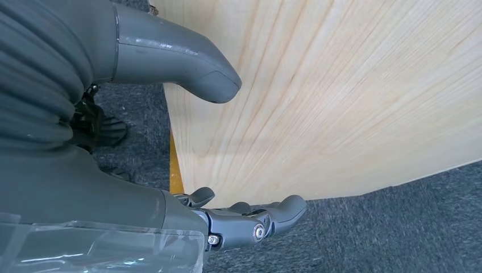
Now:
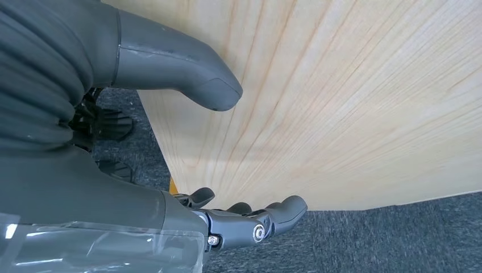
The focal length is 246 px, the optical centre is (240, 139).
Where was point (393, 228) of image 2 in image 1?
[390, 209]
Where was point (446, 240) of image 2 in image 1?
[440, 216]
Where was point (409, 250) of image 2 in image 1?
[407, 229]
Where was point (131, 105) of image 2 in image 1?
[123, 110]
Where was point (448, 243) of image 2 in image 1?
[442, 219]
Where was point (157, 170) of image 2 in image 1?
[155, 173]
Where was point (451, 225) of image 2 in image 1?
[444, 202]
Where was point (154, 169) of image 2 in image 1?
[152, 172]
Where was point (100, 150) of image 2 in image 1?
[95, 157]
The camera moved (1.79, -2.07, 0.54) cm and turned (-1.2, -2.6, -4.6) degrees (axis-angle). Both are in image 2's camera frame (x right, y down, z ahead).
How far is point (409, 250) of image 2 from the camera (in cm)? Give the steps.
In image 1: (407, 229)
Lens distortion: small
With the camera's turn undone = (407, 229) rotated by (1.2, 2.6, 4.6) degrees = (415, 240)
Disparity in y = 240 − 250 = -10 px
Pixels from centre = 240 − 139 = 101 px
Depth = (focal length × move down − pixels from centre × move ahead) / disparity = (246 × (-2.07) − 101 × 0.54) / (-10) = (-509.22 − 54.54) / (-10) = -563.76 / (-10) = 56.4 cm
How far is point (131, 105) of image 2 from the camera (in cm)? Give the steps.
In image 1: (123, 110)
Lens distortion: small
With the camera's turn undone = (123, 110) rotated by (1.2, 2.6, 4.6) degrees = (139, 97)
Disparity in x = 139 − 131 = 8 px, too small to triangulate
Depth by eye ≈ 57.9 cm
